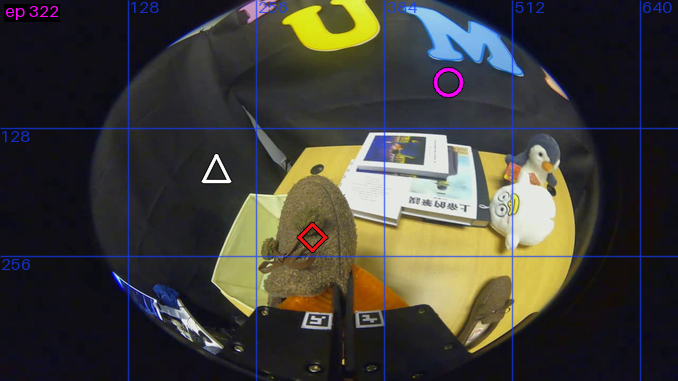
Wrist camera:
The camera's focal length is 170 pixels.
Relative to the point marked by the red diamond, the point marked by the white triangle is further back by 583 mm.
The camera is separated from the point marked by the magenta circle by 359 mm.
